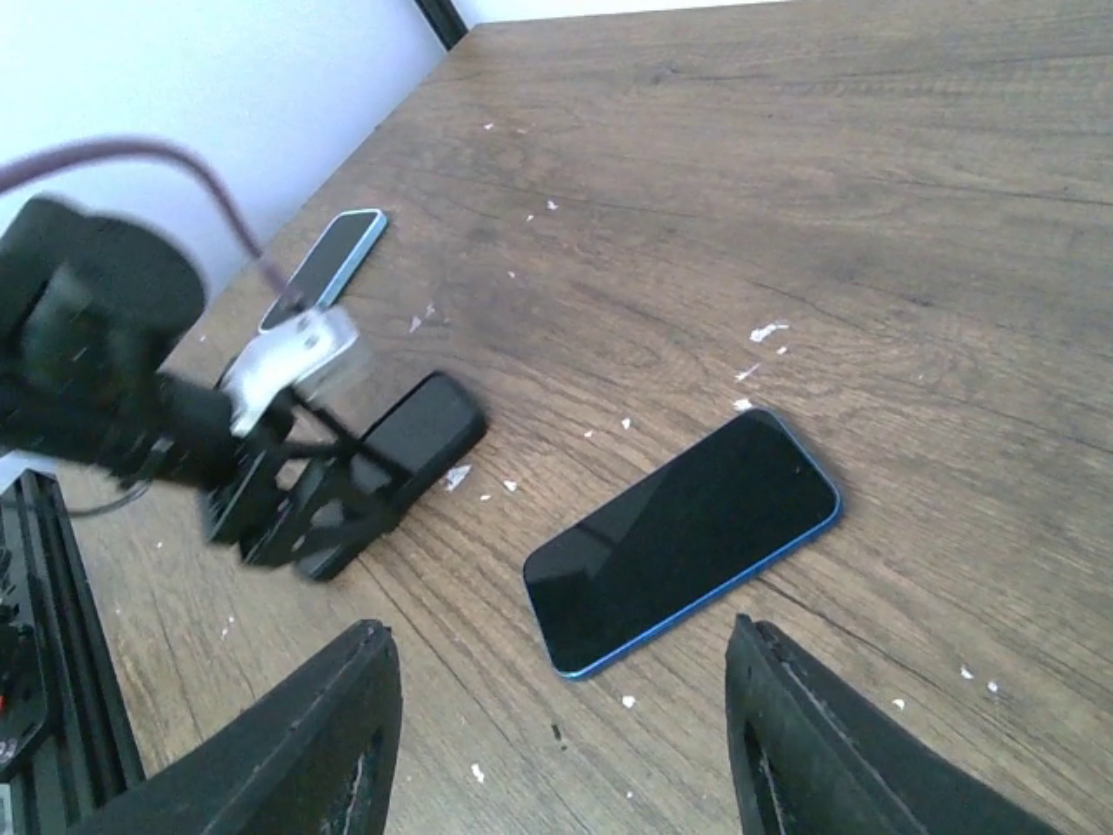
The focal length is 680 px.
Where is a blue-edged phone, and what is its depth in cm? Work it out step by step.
Location: (739, 500)
Edges: (541, 630), (809, 455)
Apparent span = √((809 − 541)² + (630 − 455)²) = 320 px
Real span ≈ 14.6 cm
Depth = focal length × real span ÷ apparent span = 680 × 14.6 ÷ 320 = 31.0 cm
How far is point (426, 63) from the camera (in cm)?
87.6
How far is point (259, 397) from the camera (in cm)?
34.7
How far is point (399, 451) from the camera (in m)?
0.437
